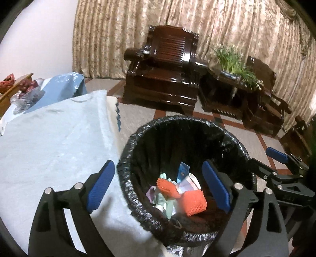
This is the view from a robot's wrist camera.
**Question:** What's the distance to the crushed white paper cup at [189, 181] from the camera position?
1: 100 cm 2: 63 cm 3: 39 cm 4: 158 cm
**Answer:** 3: 39 cm

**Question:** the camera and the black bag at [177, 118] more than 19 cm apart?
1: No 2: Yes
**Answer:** 2: Yes

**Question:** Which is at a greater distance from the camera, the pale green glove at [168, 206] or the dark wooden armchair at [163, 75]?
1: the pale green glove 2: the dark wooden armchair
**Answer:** 2: the dark wooden armchair

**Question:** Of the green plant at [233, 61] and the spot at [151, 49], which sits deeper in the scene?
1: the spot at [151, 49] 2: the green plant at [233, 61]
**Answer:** 1: the spot at [151, 49]

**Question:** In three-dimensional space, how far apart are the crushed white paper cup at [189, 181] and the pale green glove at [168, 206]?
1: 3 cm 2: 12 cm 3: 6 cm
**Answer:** 2: 12 cm

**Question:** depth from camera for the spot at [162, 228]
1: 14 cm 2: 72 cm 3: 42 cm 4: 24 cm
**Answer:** 1: 14 cm

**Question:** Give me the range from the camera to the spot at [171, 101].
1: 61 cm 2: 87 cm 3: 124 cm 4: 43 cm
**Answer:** 3: 124 cm

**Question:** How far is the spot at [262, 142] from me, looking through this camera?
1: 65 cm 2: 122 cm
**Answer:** 2: 122 cm

